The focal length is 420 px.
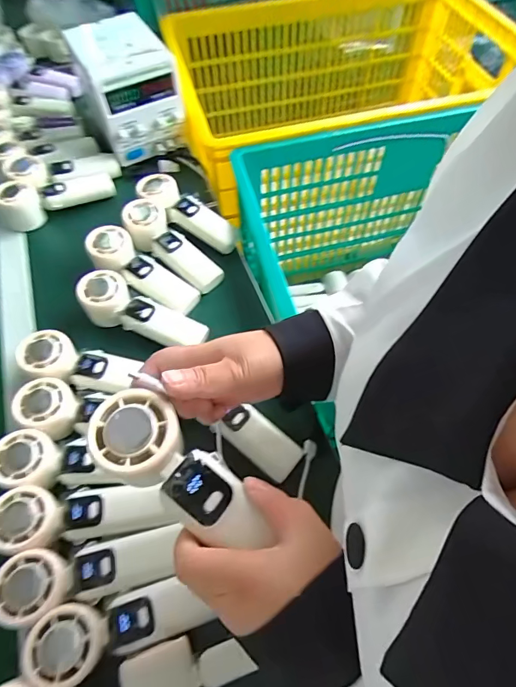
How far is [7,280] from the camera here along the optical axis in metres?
0.570

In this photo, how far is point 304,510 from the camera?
271 millimetres

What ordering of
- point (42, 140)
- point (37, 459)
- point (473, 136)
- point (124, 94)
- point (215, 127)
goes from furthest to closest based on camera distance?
point (215, 127) > point (42, 140) > point (124, 94) > point (37, 459) > point (473, 136)

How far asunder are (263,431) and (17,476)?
0.243 m

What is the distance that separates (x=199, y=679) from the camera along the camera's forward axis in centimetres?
34.5

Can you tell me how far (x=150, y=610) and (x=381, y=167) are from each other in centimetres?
72.8

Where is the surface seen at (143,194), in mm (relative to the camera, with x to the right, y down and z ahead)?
(-166, -217, 597)

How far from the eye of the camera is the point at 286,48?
3.150ft

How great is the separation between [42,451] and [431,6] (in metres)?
1.226

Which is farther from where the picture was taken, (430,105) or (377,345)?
(430,105)

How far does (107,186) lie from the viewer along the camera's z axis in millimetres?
667

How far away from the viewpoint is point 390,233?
0.914 m

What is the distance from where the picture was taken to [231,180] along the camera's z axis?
69.9cm

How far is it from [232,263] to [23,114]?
512 millimetres

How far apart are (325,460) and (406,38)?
3.495 feet

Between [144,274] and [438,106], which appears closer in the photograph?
[144,274]

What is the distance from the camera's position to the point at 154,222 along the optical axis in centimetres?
57.7

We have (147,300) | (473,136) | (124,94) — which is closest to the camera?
(473,136)

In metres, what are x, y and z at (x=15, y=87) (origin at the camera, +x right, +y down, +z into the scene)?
(-0.463, -0.491, 0.779)

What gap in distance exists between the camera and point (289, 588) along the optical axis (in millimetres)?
232

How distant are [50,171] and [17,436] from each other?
44.2 cm

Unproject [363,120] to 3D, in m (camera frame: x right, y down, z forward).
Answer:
(0.170, -0.362, 0.662)

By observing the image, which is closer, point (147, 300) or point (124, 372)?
point (124, 372)
